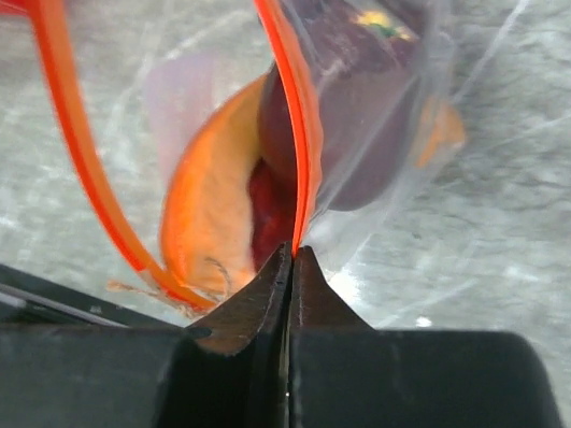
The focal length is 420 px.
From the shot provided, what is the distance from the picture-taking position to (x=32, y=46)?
19.16 inches

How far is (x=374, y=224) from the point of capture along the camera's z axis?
1.159ft

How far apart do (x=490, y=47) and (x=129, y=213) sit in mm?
370

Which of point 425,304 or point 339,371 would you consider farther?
point 425,304

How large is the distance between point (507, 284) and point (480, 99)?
0.147 metres

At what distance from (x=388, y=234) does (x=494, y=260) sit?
0.277ft

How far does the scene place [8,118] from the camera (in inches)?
19.85

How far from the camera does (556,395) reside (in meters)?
0.311

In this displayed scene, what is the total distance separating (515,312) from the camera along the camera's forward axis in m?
0.319

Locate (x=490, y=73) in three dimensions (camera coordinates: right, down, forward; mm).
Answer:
(161, -110, 319)

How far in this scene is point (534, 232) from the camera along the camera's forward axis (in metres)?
0.312

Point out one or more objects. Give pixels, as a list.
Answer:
- zipper (299, 110)

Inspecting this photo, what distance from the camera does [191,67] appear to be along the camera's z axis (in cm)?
41.4

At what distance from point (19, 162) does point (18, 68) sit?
0.109 metres

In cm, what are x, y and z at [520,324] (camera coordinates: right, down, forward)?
(18.3, 8.6, 31.8)

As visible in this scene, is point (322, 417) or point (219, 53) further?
point (219, 53)

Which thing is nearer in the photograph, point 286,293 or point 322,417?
point 322,417

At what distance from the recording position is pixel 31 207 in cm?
49.6
